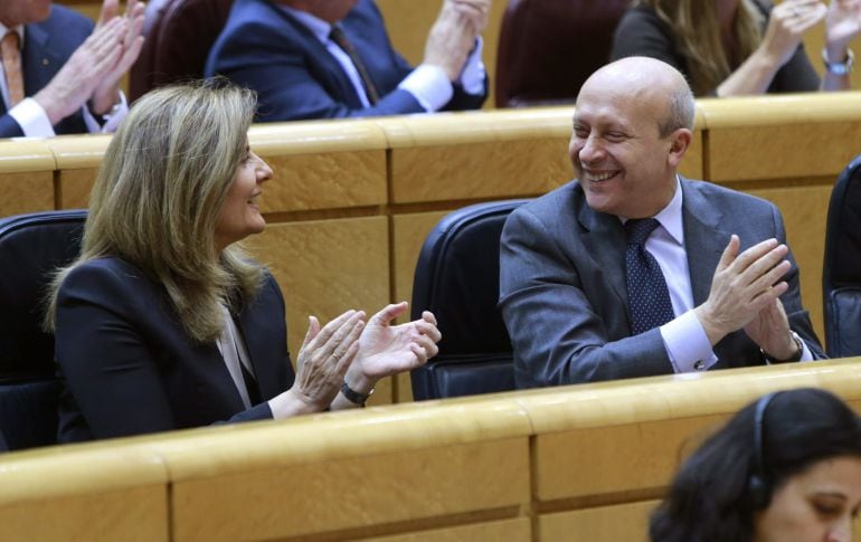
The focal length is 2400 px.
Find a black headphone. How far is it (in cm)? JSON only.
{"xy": [758, 473], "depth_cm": 274.6}
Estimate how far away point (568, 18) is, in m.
5.663
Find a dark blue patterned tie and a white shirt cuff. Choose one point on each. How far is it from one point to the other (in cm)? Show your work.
Dark blue patterned tie: pixel (645, 279), depth: about 386.1 cm
White shirt cuff: pixel (688, 344), depth: about 369.5 cm
Offset in the image plane: about 11.1 cm
Depth offset = 386.1 - 369.5 = 16.6 cm
Total distance = sqrt(offset in the image plane^2 + depth offset^2) = sqrt(11.1^2 + 16.6^2) = 20.0 cm
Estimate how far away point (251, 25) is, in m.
4.960
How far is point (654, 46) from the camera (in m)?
5.257
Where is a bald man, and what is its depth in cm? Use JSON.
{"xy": [655, 272], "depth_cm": 386.0}
